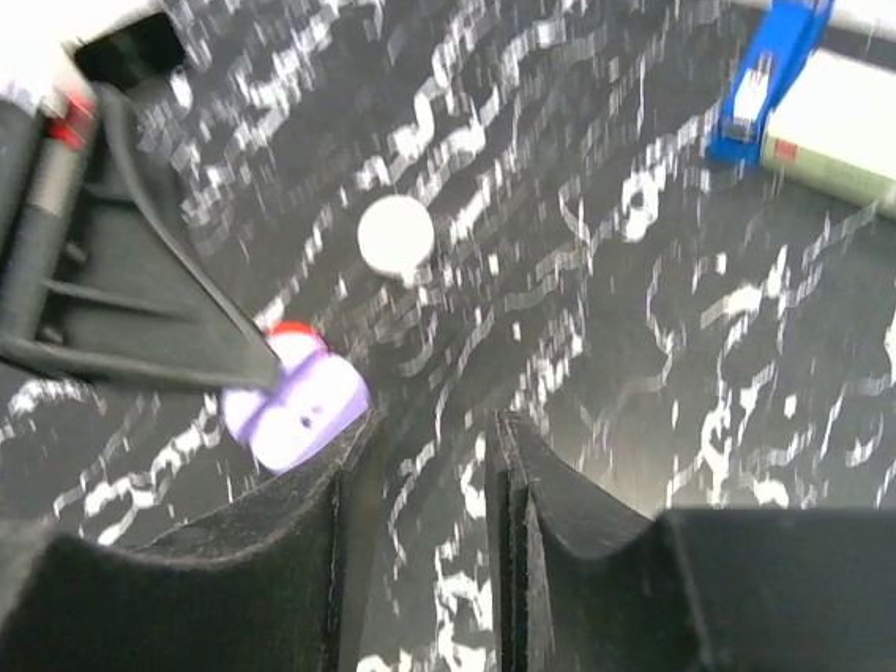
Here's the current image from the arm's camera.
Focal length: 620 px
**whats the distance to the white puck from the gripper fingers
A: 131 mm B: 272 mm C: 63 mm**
B

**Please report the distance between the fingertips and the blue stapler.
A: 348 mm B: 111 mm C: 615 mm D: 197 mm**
A

